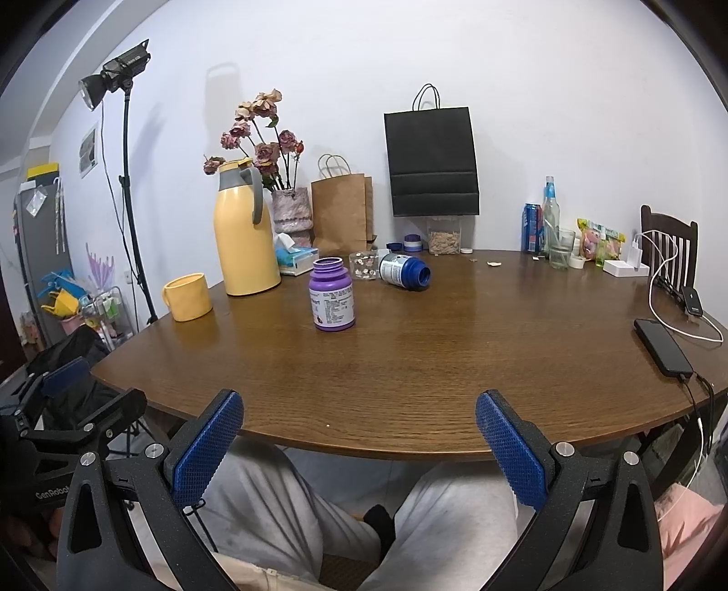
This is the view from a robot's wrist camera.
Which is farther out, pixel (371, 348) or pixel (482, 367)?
Pixel (371, 348).
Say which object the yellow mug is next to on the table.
The yellow mug is next to the tall yellow jug with a grey handle.
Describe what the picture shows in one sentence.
An open gripper with blue pads faces a brown wooden table holding a yellow mug and jug, bottles, paper bags, flowers and a phone, with a white wall behind and a seated person's legs below.
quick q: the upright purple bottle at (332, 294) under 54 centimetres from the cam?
Yes.
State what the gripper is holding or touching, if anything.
The gripper is open and isn't holding or touching anything.
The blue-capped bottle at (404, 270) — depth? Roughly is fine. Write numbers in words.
Fifty-one centimetres.
